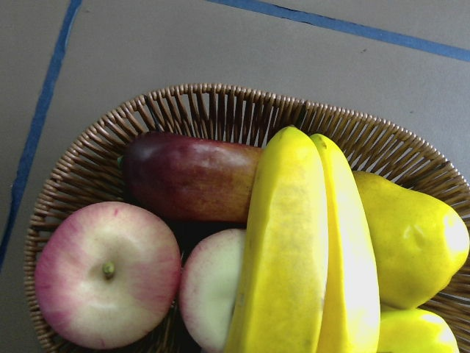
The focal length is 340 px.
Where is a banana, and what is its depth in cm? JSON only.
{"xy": [277, 309], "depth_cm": 15.2}
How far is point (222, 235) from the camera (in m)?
0.195
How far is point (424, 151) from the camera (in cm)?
23.3
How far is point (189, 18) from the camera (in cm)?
28.1
